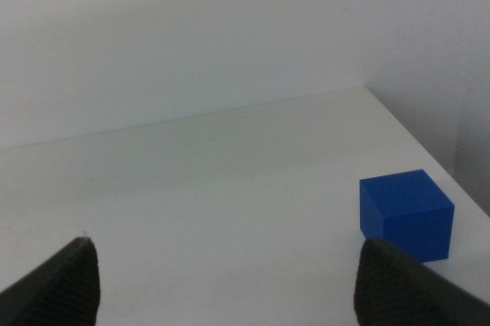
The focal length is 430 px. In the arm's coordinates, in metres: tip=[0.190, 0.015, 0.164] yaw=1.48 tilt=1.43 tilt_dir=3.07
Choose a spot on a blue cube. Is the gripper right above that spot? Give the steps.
Blue cube: pixel (406, 214)
Spot straight below the gripper: below the image
Offset right in the image ≈ 0.112 m
Offset up in the image ≈ 0.145 m
Image right, in the arm's axes = (cos(yaw), sin(yaw)) = (cos(1.48), sin(1.48)) = (0.091, 0.996)
Image up, in the arm's axes = (-sin(yaw), cos(yaw)) = (-0.996, 0.091)
Move = offset right * image right + offset up * image up = 0.112 * (0.091, 0.996) + 0.145 * (-0.996, 0.091) = (-0.134, 0.125) m
Target = tip + move = (0.190, 0.015) + (-0.134, 0.125) = (0.056, 0.140) m
Distance to move = sqrt((-0.134)^2 + 0.125^2) = 0.183 m
Lined up (within 0.02 m)? 0.183 >= 0.02, so no
